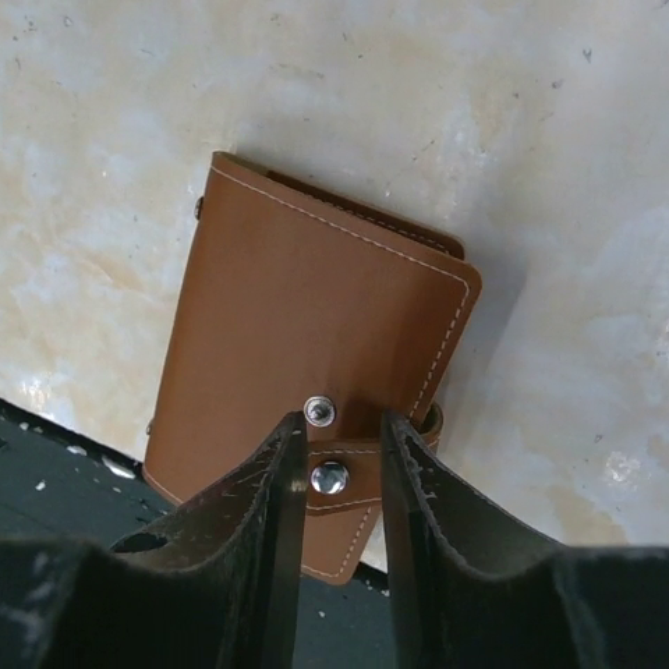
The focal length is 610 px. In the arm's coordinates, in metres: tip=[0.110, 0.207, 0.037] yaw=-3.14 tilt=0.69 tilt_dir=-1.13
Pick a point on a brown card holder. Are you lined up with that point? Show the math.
Brown card holder: at (328, 296)
Going straight down, the gripper lands at: (358, 406)
Error right in the image ≈ -0.008 m
Error up in the image ≈ 0.029 m
Image right, in the arm's axes = (cos(yaw), sin(yaw)) = (cos(-3.14), sin(-3.14)) = (-1.000, -0.002)
Image up, in the arm's axes = (-sin(yaw), cos(yaw)) = (0.002, -1.000)
Move = error right * image right + error up * image up = -0.008 * (-1.000, -0.002) + 0.029 * (0.002, -1.000) = (0.008, -0.029) m
New position = tip + move = (0.110, 0.207) + (0.008, -0.029) = (0.118, 0.178) m
Distance to move = sqrt(0.008^2 + (-0.029)^2) = 0.030 m
Lined up (within 0.02 m)? 0.030 >= 0.02, so no
